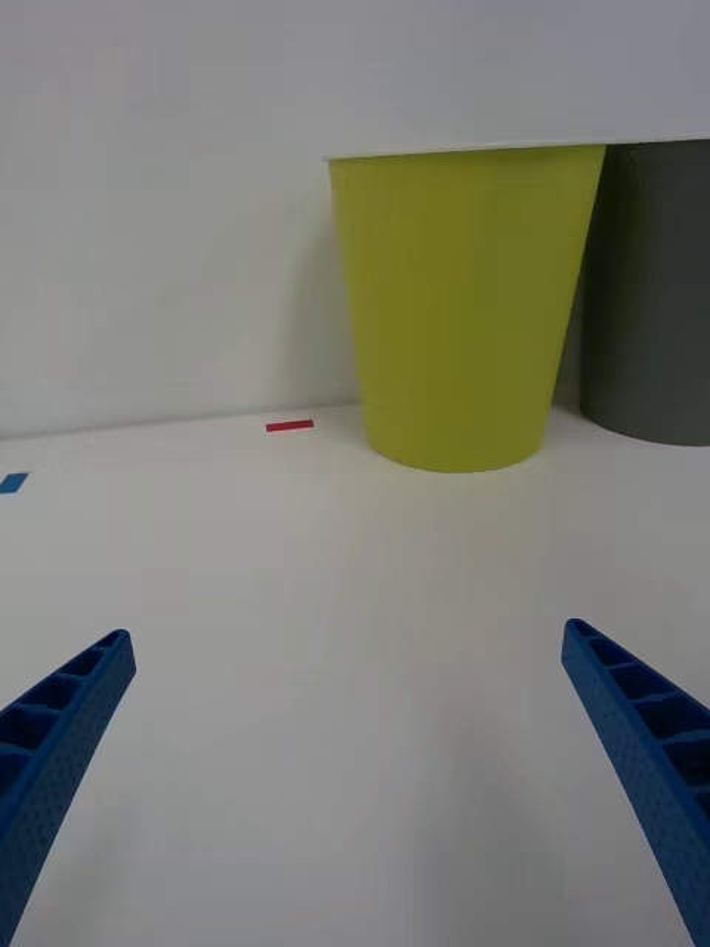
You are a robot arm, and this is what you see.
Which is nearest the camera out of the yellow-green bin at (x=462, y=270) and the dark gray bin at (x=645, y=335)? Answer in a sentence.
The yellow-green bin is in front.
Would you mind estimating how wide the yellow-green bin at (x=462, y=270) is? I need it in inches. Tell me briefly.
Somewhere near 6.4 inches.
